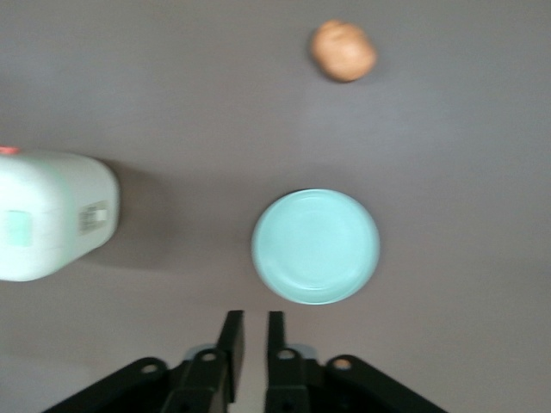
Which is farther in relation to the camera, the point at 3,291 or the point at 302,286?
the point at 3,291

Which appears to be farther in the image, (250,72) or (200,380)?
(250,72)

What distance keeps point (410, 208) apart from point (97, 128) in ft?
1.774

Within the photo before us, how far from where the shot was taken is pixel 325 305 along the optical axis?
592mm

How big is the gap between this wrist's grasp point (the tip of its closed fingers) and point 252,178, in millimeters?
415

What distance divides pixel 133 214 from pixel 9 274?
0.199 metres

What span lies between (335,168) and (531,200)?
1.066 feet

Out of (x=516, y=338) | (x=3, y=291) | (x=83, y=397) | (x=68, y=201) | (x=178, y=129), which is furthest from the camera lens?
(x=3, y=291)

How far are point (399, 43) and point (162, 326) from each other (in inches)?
24.97

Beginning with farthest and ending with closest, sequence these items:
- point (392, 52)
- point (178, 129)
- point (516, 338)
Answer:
point (516, 338) > point (178, 129) > point (392, 52)

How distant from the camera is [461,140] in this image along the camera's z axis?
20.67 inches

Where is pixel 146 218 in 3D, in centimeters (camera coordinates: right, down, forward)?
(-23.2, 1.9, 58.0)

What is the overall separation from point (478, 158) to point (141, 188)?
560 mm

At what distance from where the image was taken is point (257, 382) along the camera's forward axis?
630mm

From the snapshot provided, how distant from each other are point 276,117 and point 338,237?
0.224 m

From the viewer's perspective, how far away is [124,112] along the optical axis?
0.547 m

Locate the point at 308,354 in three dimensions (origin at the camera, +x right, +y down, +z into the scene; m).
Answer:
(0.053, 0.269, 0.604)

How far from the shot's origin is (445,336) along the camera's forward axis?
59.1 centimetres

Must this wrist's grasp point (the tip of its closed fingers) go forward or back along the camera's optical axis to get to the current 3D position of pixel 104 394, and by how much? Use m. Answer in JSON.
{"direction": "back", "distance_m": 0.065}

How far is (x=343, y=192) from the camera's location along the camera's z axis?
55.2 cm

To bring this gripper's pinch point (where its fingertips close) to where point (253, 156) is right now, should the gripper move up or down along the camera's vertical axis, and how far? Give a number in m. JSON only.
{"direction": "up", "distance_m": 0.137}

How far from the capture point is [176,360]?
631 millimetres

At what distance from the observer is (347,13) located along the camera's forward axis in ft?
1.638

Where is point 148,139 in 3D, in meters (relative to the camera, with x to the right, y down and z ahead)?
(-0.219, -0.113, 0.553)

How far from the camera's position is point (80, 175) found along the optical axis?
1.534ft

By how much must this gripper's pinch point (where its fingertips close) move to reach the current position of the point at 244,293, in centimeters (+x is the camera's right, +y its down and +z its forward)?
(-5.2, 10.3, 44.2)

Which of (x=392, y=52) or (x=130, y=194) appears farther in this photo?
(x=130, y=194)
